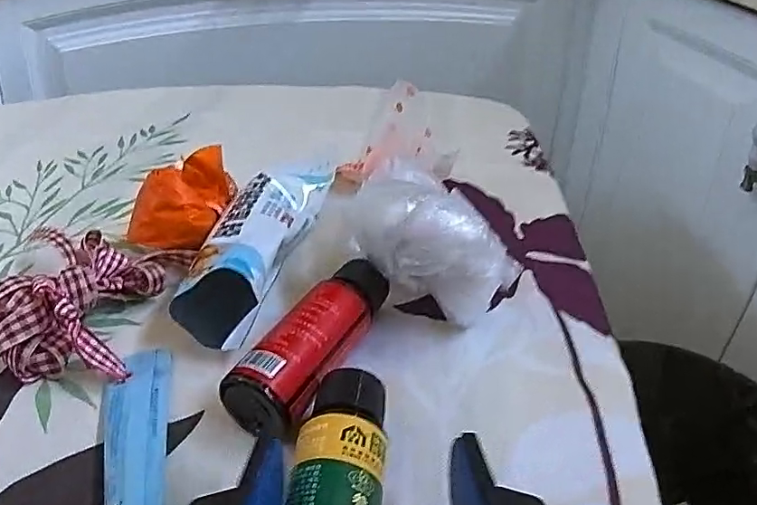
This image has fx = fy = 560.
[request] In pixel coordinates where y counts downward from the top row, which of the orange wrapper or the flat blue packet at (x=137, y=443) has the smaller y value?
[reply] The orange wrapper
[request] Suppose the image is cut in two down the middle and only the right piece is saved. Is the white tube in the saved piece?
[reply] No
[request] Someone facing the camera is told to glance toward the black bin at (x=729, y=462). With 12 o'clock straight ahead, should they glance nearer 3 o'clock or 9 o'clock?
[reply] 9 o'clock
[request] Would an on-camera flash light the orange wrapper more strongly than the flat blue packet at (x=137, y=443)?
[reply] No
[request] Going from the top of the image toward the bottom, which do you get to later: the flat blue packet at (x=137, y=443) or the red bottle at (x=308, y=335)?
[reply] The flat blue packet
[request] Would the white tube survive a crop that discards the right half of the image?
[reply] Yes
